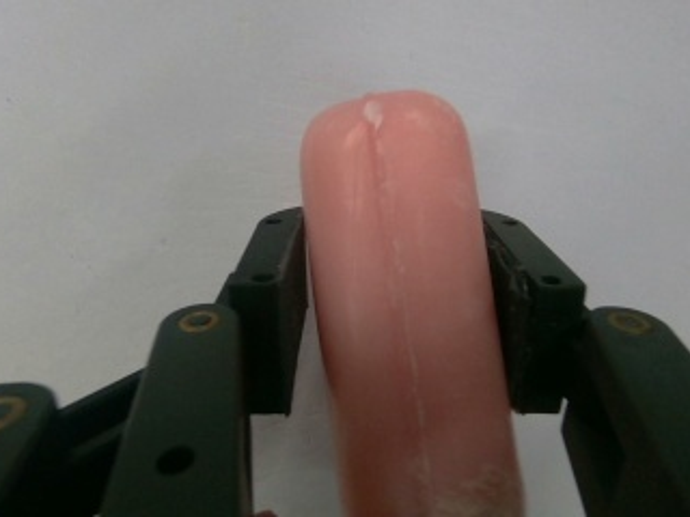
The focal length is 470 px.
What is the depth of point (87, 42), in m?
0.13
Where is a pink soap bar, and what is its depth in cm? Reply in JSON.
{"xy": [399, 276], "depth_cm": 7.7}
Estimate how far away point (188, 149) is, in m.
0.13
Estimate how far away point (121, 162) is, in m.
0.13
